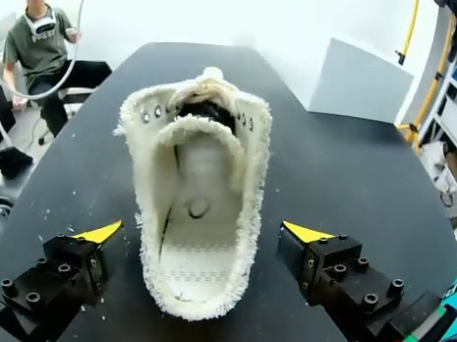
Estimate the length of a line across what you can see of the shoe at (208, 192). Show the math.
Real size ≈ 7.8 cm
Opposite edges: (138, 207), (264, 182)
Apparent size = √((264 - 138)² + (207 - 182)²) = 128 px
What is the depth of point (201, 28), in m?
1.320
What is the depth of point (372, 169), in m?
0.236
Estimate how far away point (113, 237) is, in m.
0.092
